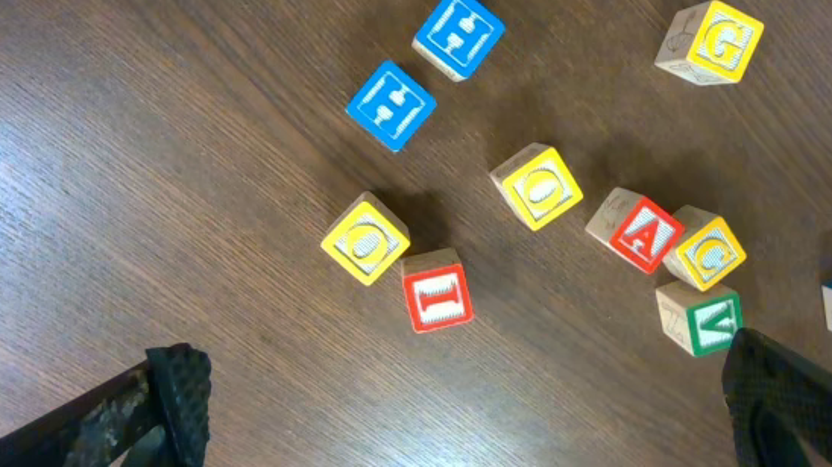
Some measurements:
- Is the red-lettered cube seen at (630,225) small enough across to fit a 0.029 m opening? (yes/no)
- no
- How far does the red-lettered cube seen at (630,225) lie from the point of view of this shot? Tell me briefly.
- The red-lettered cube seen at (630,225) sits about 0.243 m away.
